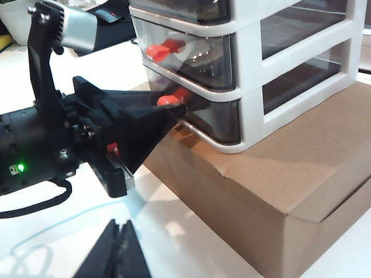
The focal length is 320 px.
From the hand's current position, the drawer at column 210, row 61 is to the right.
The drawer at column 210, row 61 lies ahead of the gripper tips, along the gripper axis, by 14.9 cm.
